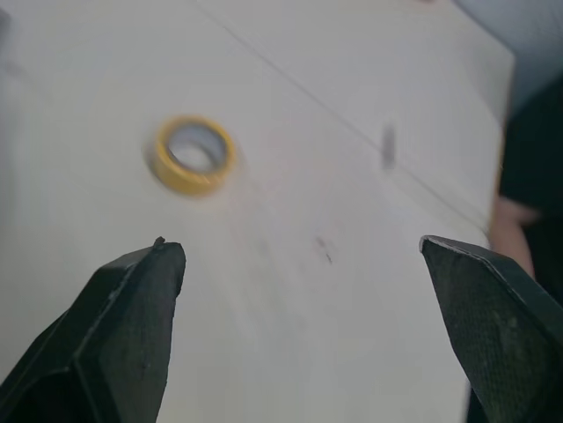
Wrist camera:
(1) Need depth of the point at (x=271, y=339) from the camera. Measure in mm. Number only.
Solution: 191
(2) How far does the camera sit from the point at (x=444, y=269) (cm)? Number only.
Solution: 9.0
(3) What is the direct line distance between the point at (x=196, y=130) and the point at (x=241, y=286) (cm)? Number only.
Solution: 9.7
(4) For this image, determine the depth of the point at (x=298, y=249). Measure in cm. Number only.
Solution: 22.6
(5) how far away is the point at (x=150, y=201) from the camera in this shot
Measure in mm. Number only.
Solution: 197
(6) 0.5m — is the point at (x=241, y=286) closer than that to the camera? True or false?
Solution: true
